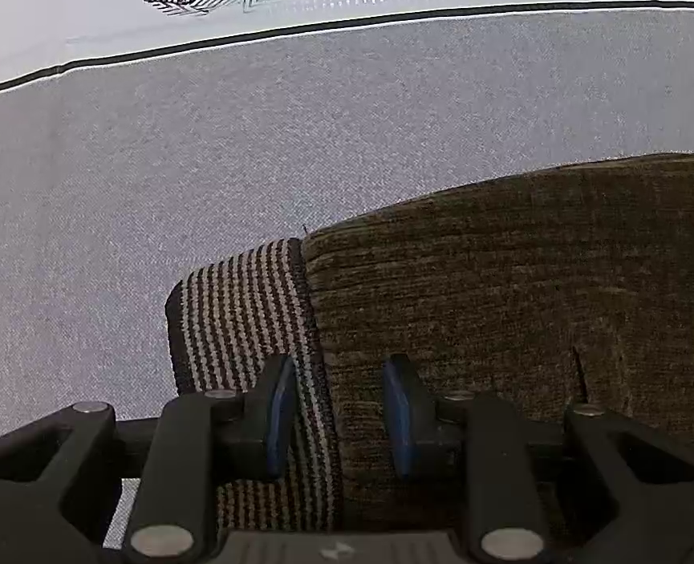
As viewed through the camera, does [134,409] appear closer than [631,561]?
No

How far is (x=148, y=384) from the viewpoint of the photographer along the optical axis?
0.715ft

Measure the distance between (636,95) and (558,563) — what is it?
0.239m

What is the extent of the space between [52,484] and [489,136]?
8.35 inches

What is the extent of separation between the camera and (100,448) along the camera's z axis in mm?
86

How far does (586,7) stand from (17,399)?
1.048 ft

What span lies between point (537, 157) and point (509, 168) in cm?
1.3

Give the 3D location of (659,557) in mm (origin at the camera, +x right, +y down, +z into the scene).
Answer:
(36, 33, 56)

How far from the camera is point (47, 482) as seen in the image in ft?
0.230

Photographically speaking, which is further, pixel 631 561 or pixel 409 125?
pixel 409 125

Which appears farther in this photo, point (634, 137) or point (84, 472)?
point (634, 137)

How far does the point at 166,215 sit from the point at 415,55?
130mm

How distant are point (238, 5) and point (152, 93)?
0.063 meters

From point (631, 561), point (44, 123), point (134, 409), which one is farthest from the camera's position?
point (44, 123)

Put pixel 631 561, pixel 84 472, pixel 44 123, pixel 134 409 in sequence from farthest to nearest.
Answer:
pixel 44 123 → pixel 134 409 → pixel 84 472 → pixel 631 561

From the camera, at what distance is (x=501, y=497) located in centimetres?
7.2

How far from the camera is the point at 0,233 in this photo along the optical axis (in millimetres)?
243

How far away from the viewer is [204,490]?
2.91 inches

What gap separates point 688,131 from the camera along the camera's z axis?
0.231m

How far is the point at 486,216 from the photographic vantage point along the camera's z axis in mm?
154

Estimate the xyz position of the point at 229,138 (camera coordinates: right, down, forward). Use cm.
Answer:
(-5.0, -6.1, 24.6)

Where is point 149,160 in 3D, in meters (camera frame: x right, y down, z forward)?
(-0.086, -0.052, 0.247)

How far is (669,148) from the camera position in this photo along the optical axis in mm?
229
